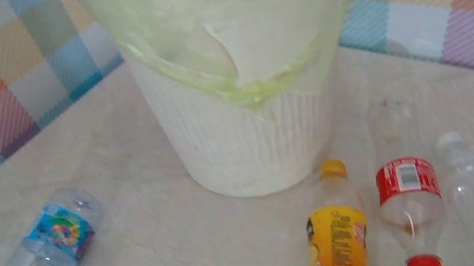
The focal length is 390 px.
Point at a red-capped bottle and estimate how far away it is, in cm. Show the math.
Position in the image: (411, 205)
Edges: (379, 198), (437, 183)
Size in pixels = sqrt((437 - 379)^2 + (198 - 183)^2) = 60 px
True size ≈ 5.9 cm
Distance from the camera = focal length * true size / size in pixels = 390 * 5.9 / 60 = 38.4 cm
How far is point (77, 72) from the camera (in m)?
0.80
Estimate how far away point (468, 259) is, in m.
0.40
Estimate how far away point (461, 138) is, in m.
0.45
